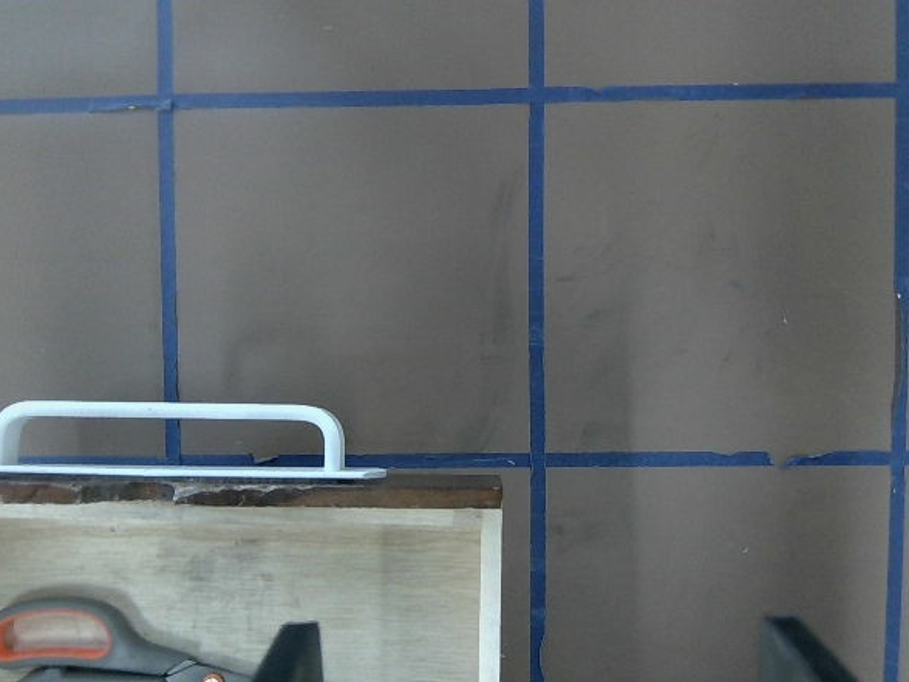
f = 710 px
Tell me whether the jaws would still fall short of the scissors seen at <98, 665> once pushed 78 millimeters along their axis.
Yes.
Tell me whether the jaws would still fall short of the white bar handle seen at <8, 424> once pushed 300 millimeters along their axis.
No.
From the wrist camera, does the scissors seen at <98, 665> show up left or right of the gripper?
Hmm, left.
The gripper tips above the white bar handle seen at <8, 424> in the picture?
No.
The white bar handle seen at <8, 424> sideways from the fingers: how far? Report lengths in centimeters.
Roughly 23.6 centimeters left.
